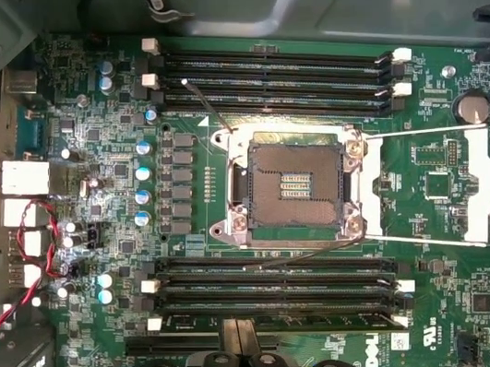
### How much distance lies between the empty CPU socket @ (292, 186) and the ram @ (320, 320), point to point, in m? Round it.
0.08 m

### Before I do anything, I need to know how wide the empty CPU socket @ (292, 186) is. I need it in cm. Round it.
6 cm

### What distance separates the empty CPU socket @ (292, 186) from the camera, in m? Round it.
0.22 m

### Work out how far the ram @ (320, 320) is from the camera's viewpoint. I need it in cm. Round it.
21 cm

